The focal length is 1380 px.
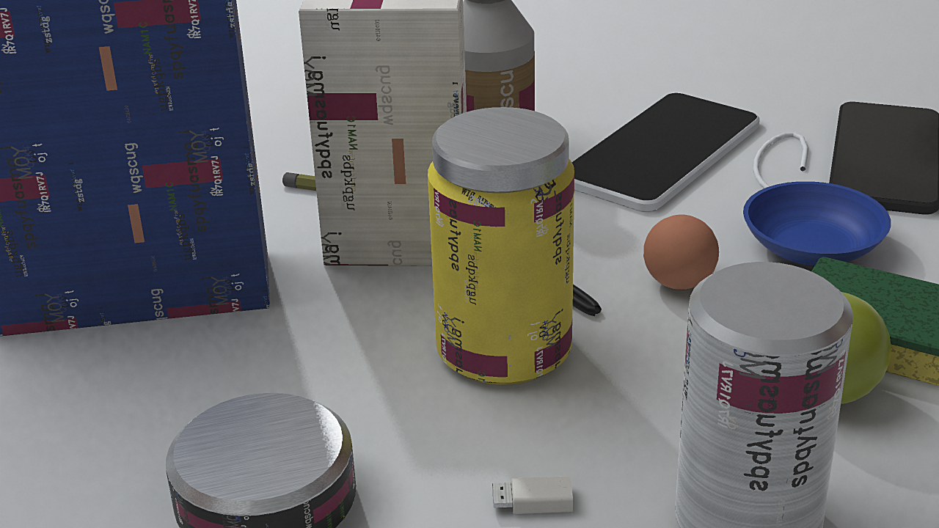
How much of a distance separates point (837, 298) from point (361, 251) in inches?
13.18

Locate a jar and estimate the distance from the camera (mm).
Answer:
(502,243), 670 mm

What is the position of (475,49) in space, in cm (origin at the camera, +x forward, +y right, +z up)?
(86.7, 0.4, 13.5)

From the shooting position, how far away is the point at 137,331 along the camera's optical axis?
30.49 inches

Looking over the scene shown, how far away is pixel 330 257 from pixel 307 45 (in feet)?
0.446

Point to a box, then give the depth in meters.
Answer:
(379, 120), 0.774 meters

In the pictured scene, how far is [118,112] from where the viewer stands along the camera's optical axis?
0.714m

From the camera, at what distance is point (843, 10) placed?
1.144m

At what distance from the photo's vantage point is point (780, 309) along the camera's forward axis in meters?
0.560

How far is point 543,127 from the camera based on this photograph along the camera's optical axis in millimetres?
686

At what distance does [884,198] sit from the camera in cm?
86.2

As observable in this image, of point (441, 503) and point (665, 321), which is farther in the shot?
point (665, 321)

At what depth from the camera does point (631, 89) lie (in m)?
1.027

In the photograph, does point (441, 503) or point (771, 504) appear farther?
point (441, 503)

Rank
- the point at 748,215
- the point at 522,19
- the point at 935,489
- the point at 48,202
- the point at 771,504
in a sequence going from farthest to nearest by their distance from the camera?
the point at 522,19 → the point at 748,215 → the point at 48,202 → the point at 935,489 → the point at 771,504

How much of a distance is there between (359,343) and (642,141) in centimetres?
28.2

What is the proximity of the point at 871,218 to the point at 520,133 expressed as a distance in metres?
0.264

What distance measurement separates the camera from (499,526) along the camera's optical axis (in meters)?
0.633

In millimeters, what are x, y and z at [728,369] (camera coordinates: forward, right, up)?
(552, 104, -42)
